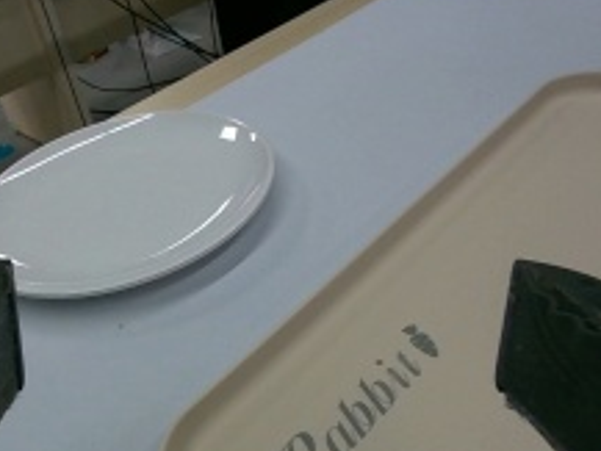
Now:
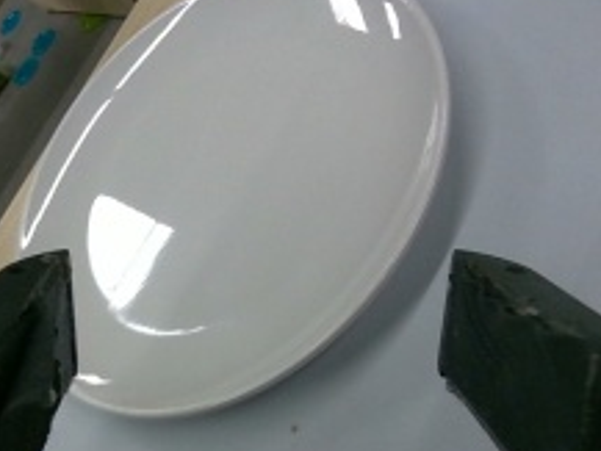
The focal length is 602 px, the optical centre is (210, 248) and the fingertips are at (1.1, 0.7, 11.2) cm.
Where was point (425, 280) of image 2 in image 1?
[223, 271]
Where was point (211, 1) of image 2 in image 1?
[159, 120]
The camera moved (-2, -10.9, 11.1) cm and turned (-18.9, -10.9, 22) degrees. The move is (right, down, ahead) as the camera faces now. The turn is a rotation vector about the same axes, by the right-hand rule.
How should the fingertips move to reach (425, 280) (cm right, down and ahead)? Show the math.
In image 1: (223, 271)
Lens distortion: small
Without the rotation = (223, 271) rotated by (18.9, 10.9, -22) degrees = (309, 40)
Shift in y = 40 - 280 = -240 px
Pixels from centre = 40 - 248 = -208 px
Depth = (focal length * move down - pixels from centre * move ahead) / shift = (602 * (-10.9) - (-208) * 11.1) / (-240) = (-6561.8 - (-2308.8)) / (-240) = -4253 / (-240) = 17.7 cm
Right of the camera = (x - centre x) * depth / focal length = (425 - 210) * 17.7 / 602 = 6.3 cm
Down from the camera = (y - centre y) * depth / focal length = (280 - 248) * 17.7 / 602 = 0.9 cm
From the fingertips = (right, down, depth) - fingertips = (6.3, 0.9, 17.7) - (1.1, 0.7, 11.2) = (5.2, 0.2, 6.5) cm
Would the fingertips close on that exact spot? no
